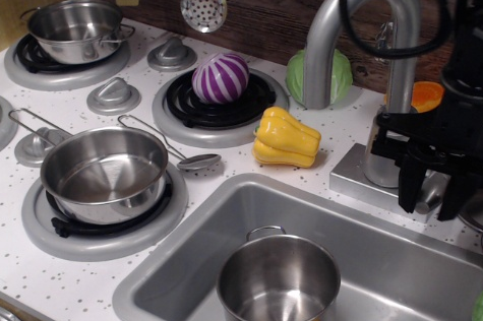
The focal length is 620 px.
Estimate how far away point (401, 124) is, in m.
0.410
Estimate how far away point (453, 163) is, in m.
0.416
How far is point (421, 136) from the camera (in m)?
0.403
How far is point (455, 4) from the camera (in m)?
0.342
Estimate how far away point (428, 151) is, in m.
0.421
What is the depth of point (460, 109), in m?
0.376
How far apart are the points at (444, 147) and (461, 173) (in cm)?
3.1
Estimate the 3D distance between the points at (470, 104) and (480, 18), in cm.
4.7
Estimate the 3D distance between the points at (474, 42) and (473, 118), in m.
0.050
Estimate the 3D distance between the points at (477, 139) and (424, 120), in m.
0.041
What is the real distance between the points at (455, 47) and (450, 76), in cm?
1.8
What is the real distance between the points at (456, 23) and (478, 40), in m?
0.020
